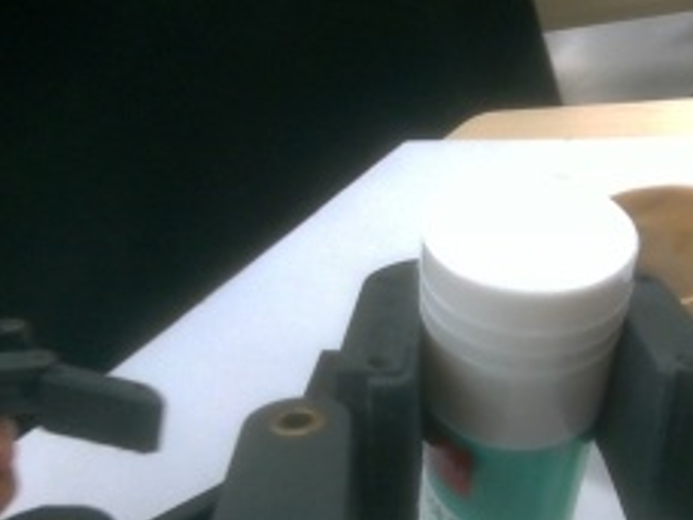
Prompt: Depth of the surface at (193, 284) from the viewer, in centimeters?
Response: Its depth is about 111.7 centimeters.

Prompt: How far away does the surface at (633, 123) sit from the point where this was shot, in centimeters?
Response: It's roughly 49.5 centimeters from the lens.

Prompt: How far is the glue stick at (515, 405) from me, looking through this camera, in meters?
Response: 0.076 meters from the camera.

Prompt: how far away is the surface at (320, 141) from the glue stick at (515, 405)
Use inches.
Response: Close to 44.2 inches.

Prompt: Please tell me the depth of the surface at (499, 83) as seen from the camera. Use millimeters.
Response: Approximately 1364 millimeters.

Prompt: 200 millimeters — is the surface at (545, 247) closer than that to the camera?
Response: Yes

